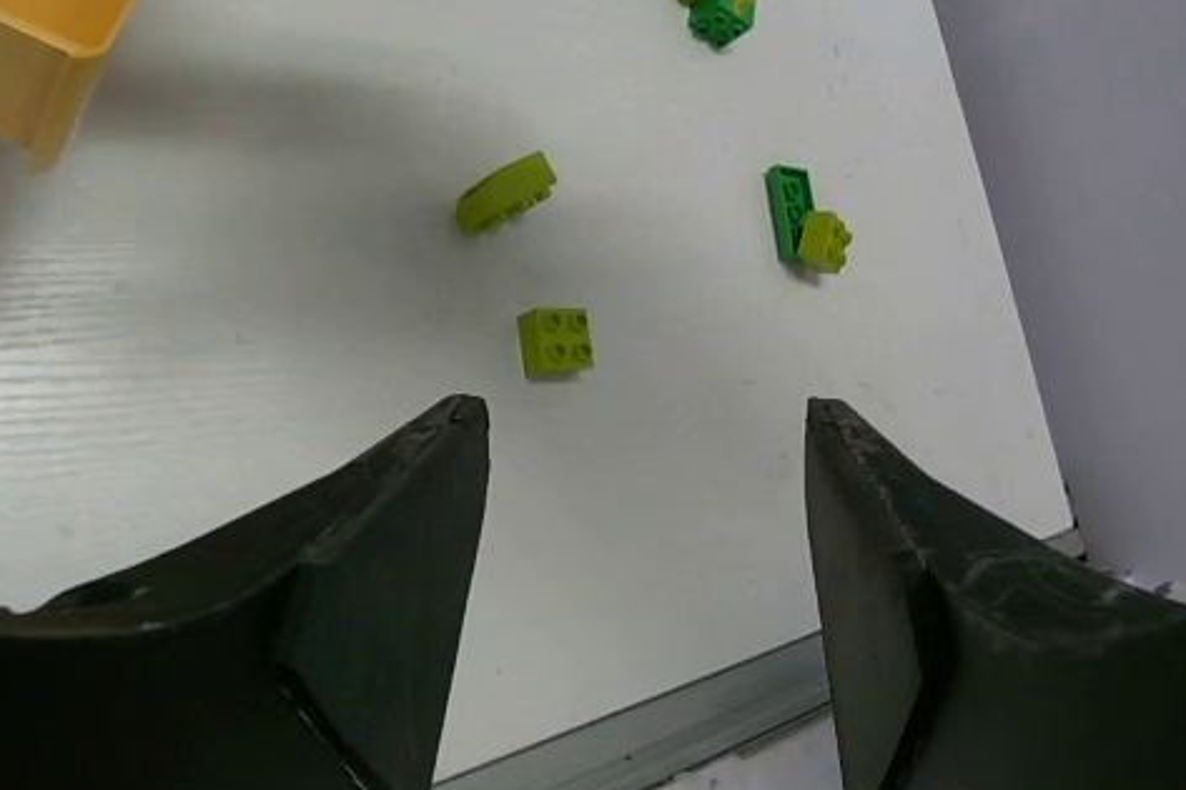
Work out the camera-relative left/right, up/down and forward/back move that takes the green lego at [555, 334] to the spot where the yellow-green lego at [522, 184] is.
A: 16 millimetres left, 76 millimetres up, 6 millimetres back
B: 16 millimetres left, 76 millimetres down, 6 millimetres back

A

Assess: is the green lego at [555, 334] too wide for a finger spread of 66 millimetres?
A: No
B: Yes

A

